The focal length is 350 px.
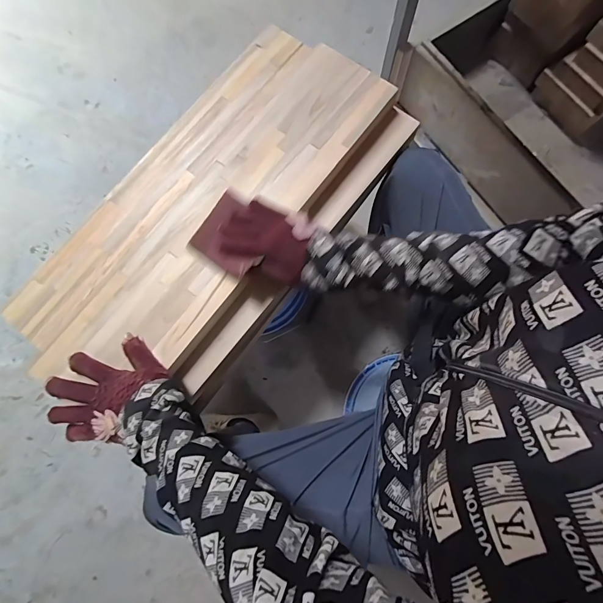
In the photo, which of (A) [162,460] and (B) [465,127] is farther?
(B) [465,127]

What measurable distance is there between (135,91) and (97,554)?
4.304 ft

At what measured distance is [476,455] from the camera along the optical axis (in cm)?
19.1

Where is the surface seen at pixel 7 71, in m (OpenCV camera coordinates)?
(-0.965, -0.756, 1.161)

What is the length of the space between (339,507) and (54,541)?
2.600ft

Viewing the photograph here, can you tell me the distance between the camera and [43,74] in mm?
1157

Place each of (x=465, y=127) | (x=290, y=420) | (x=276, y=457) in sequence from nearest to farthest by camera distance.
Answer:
1. (x=276, y=457)
2. (x=465, y=127)
3. (x=290, y=420)

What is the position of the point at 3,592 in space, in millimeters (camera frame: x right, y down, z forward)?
(-688, 673, 817)

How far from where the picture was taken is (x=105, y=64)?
1158 millimetres

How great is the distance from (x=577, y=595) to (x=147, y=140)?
4.099 feet

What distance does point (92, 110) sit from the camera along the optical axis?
111.8cm

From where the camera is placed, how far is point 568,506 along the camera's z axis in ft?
0.508

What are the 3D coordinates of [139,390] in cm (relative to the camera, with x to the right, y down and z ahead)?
(-18.0, 9.9, 39.3)

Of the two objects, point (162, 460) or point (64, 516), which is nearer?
point (162, 460)

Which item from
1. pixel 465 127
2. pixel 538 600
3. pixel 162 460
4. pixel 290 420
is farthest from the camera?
pixel 290 420

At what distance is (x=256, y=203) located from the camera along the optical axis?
48.2 centimetres

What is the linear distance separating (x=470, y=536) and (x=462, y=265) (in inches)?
10.01

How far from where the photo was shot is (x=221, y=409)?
87.7 centimetres

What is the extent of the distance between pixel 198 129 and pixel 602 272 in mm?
557

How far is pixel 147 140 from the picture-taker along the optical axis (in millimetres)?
1071

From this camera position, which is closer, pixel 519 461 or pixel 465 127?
pixel 519 461

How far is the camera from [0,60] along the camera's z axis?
3.827ft

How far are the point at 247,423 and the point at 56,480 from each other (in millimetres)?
505
